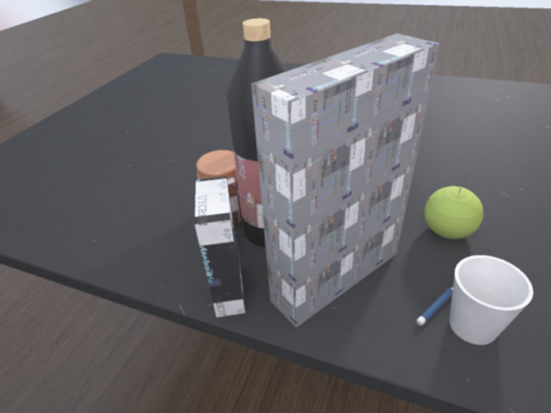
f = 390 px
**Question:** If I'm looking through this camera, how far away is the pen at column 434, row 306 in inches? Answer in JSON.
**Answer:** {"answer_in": 19.5}

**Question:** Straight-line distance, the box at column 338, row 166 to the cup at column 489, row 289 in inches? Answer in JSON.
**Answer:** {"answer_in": 10.1}

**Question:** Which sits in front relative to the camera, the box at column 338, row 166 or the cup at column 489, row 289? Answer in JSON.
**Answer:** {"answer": "box"}

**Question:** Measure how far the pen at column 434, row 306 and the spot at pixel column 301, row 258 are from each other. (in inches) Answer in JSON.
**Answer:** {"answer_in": 7.9}

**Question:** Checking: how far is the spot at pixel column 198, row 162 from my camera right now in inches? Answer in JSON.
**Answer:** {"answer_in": 23.6}

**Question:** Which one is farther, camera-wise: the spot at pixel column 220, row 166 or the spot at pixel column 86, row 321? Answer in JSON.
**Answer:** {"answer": "spot at pixel column 86, row 321"}

